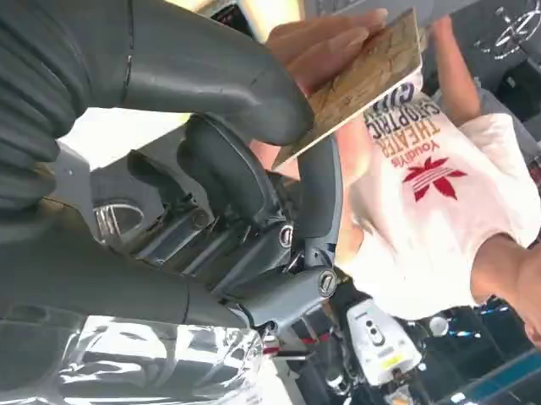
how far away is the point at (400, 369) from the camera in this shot 1.499 m.
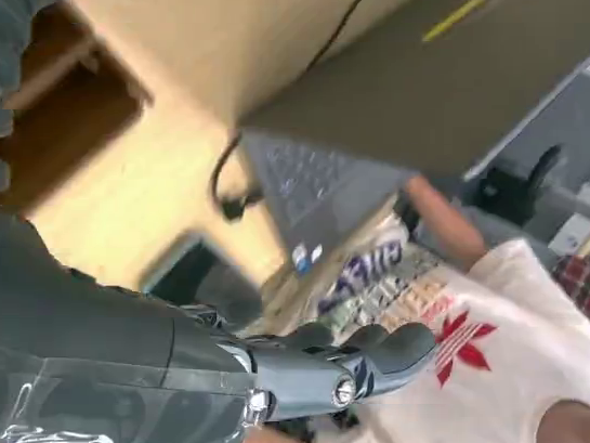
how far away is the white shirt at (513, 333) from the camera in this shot 0.737 m.
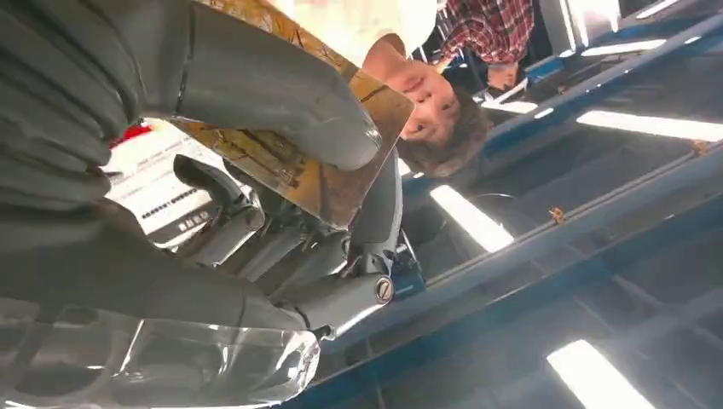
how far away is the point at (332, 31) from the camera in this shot 0.731 m.
